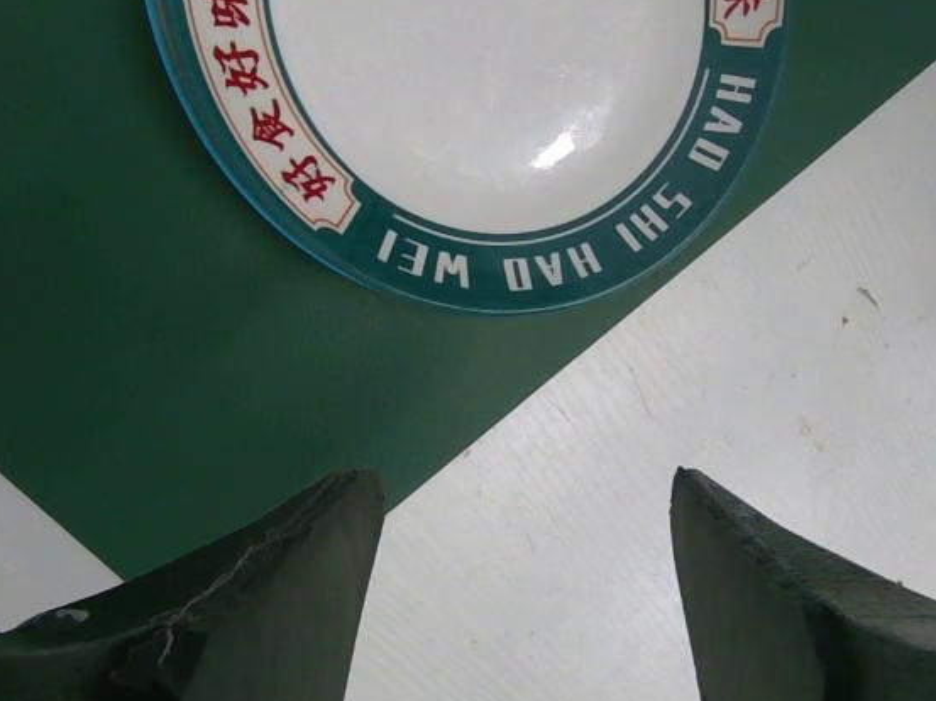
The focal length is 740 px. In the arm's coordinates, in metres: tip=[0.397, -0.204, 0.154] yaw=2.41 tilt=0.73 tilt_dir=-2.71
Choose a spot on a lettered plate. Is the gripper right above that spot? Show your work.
Lettered plate: at (484, 134)
Going straight down, the gripper lands at: (403, 363)
Gap right in the picture ≈ 0.029 m
Gap up in the picture ≈ 0.081 m
Picture right, in the arm's axes = (cos(yaw), sin(yaw)) = (cos(2.41), sin(2.41)) = (-0.744, 0.668)
Picture up, in the arm's axes = (-sin(yaw), cos(yaw)) = (-0.668, -0.744)
Move = gap right · picture right + gap up · picture up = 0.029 · (-0.744, 0.668) + 0.081 · (-0.668, -0.744) = (-0.076, -0.041) m
Target = tip + move = (0.397, -0.204) + (-0.076, -0.041) = (0.321, -0.245) m
Length of the move = √((-0.076)² + (-0.041)²) = 0.086 m
Lined up (within 0.02 m)? 0.086 ≥ 0.02, so no
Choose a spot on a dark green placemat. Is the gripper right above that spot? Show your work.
Dark green placemat: at (46, 266)
Going straight down, the gripper lands at: (403, 363)
Gap right in the picture ≈ -0.112 m
Gap up in the picture ≈ 0.036 m
Picture right, in the arm's axes = (cos(yaw), sin(yaw)) = (cos(2.41), sin(2.41)) = (-0.744, 0.668)
Picture up, in the arm's axes = (-sin(yaw), cos(yaw)) = (-0.668, -0.744)
Move = gap right · picture right + gap up · picture up = -0.112 · (-0.744, 0.668) + 0.036 · (-0.668, -0.744) = (0.059, -0.102) m
Target = tip + move = (0.397, -0.204) + (0.059, -0.102) = (0.456, -0.306) m
Length of the move = √(0.059² + (-0.102)²) = 0.118 m
Lined up (within 0.02 m)? 0.118 ≥ 0.02, so no
